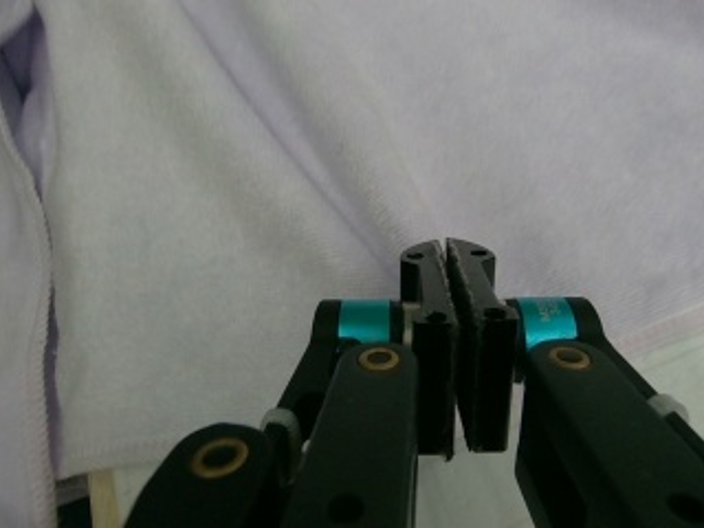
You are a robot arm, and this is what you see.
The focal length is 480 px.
From the camera, how far is the point at (106, 287)?
(A) 16.1 cm
(B) 84.9 cm
(C) 28.0 cm
(D) 48.8 cm
Answer: (A) 16.1 cm
Please estimate how far the point at (240, 236) lies from the point at (537, 113).
(A) 30.3 cm
(B) 7.0 cm
(C) 11.5 cm
(D) 18.6 cm
Answer: (C) 11.5 cm
What distance separates the point at (678, 282) from the camera?
(A) 14.4 cm
(B) 7.4 cm
(C) 5.3 cm
(D) 10.3 cm
Answer: (A) 14.4 cm
Between the point at (194, 163) and the point at (106, 287), what's the distance?
(A) 5.1 cm
(B) 10.3 cm
Answer: (A) 5.1 cm
So how far away from us is the point at (194, 163) in this picture?
(A) 4.6 cm
(B) 9.0 cm
(C) 17.5 cm
Answer: (C) 17.5 cm
